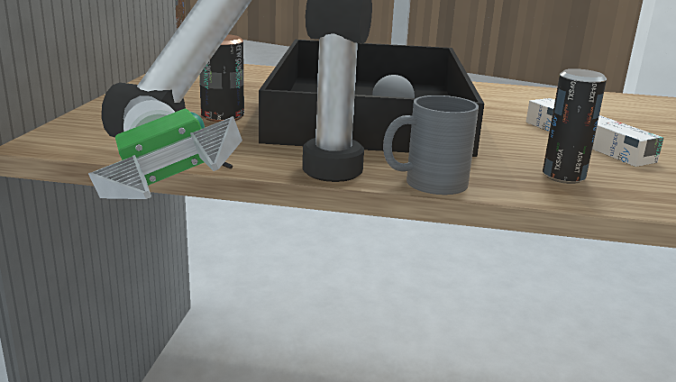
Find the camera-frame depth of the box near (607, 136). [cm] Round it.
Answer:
89
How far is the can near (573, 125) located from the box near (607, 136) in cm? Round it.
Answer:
16
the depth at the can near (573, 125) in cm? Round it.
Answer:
76
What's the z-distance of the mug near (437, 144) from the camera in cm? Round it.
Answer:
72
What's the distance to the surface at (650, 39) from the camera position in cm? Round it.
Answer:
203
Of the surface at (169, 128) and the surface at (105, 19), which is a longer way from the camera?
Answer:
surface at (105, 19)
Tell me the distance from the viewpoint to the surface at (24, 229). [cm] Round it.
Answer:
90
